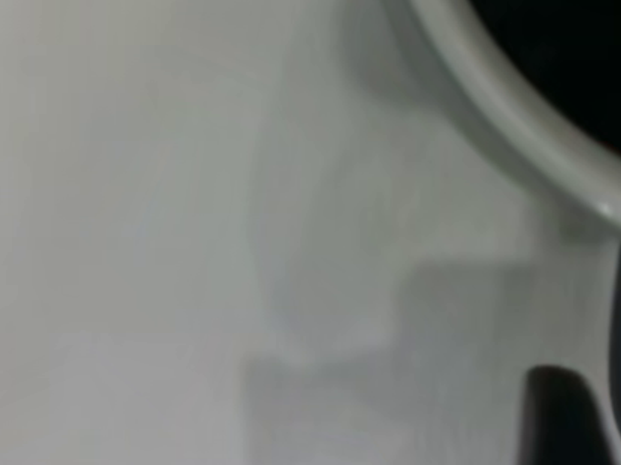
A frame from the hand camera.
distance camera to the spot at pixel 33,114: 199mm
camera-to-spot at pixel 125,69 distance: 196mm
Euclidean the spot at pixel 125,69–the spot at pixel 41,98: 19mm
viewer distance to the spot at pixel 41,98: 198mm
